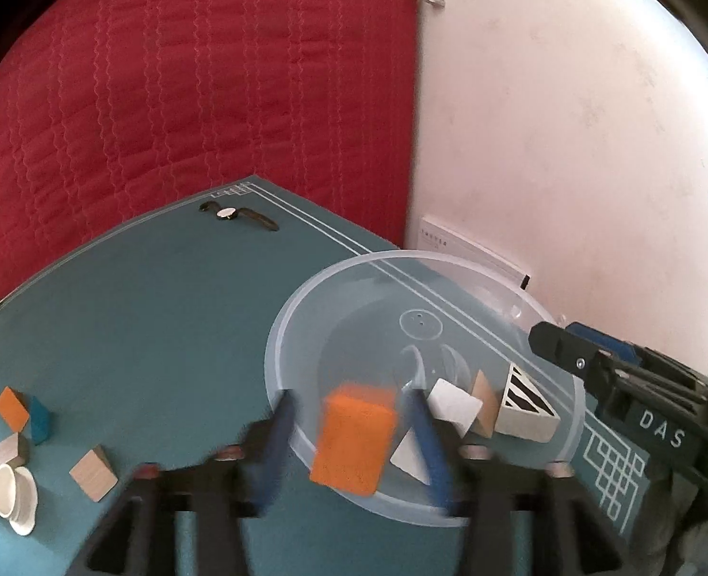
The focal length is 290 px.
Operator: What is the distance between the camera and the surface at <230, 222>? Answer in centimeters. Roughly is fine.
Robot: 40 cm
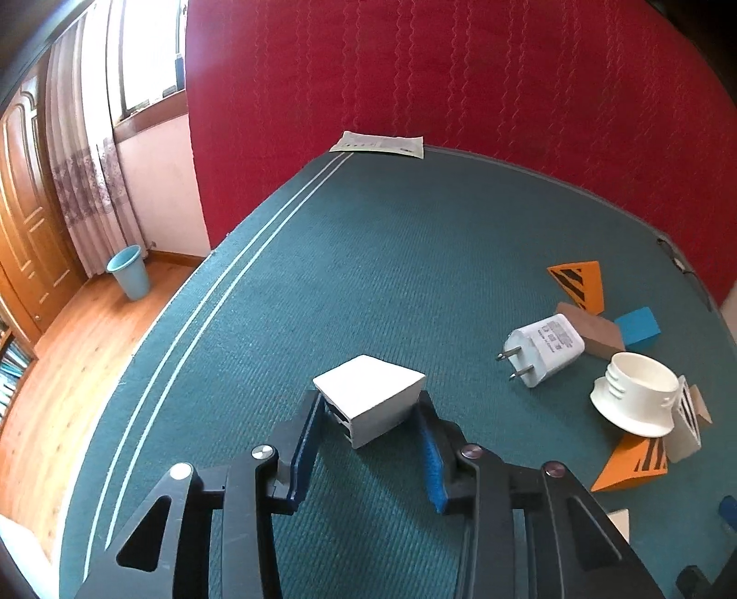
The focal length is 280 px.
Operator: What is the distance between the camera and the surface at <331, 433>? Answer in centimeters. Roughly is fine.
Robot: 12 cm
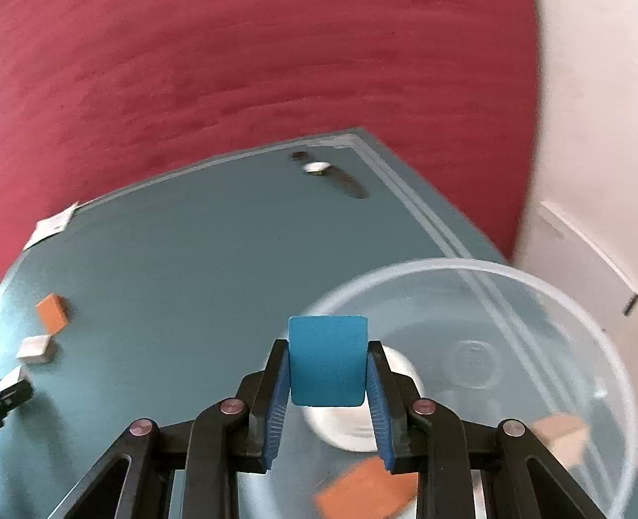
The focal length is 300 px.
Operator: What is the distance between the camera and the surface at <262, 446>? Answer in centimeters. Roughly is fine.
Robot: 6 cm
